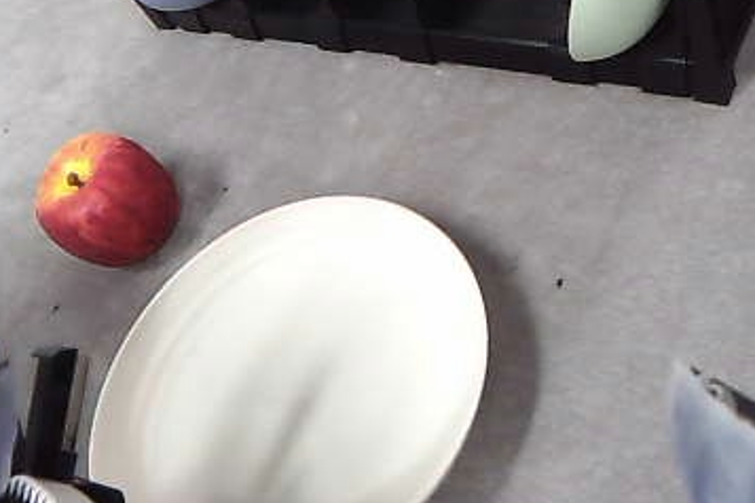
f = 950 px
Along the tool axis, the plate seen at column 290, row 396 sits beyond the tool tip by 27.9 cm.
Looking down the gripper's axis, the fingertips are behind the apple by 35.8 cm.
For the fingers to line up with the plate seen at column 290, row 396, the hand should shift 3.6 cm to the left.
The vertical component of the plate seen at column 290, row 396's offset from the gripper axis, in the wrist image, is 18.1 cm down.
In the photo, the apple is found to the left of the gripper.
